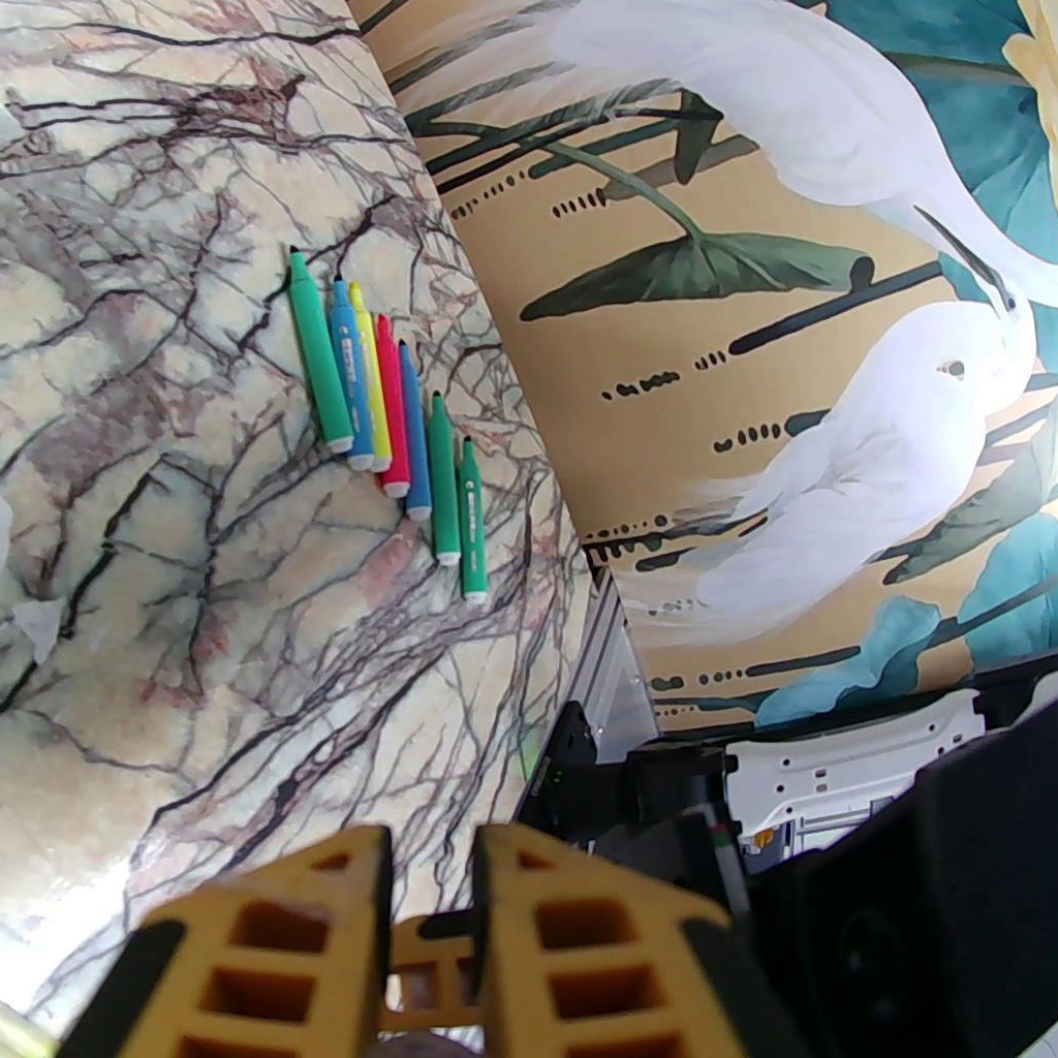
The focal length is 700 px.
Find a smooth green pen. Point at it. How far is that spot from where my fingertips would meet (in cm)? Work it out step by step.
Where the fingertips would meet: at (397, 826), depth ≈ 9.2 cm
Smooth green pen: at (440, 431), depth ≈ 46.0 cm
Forward = object depth - fingertip depth = 46.0 - 9.2 = 36.8 cm
Right of the fingertips ≈ 1.0 cm
Down from the fingertips ≈ -9.7 cm
Straight-line distance = √(forward² + right² + down²) = √(36.8² + 1.0² + (-9.7)²) = 38.1 cm
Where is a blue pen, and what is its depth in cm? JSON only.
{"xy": [344, 329], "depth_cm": 38.8}
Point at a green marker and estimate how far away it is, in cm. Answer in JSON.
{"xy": [308, 306], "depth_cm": 36.6}
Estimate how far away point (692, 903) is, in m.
0.062
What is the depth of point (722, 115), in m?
0.514
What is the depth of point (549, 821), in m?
0.469
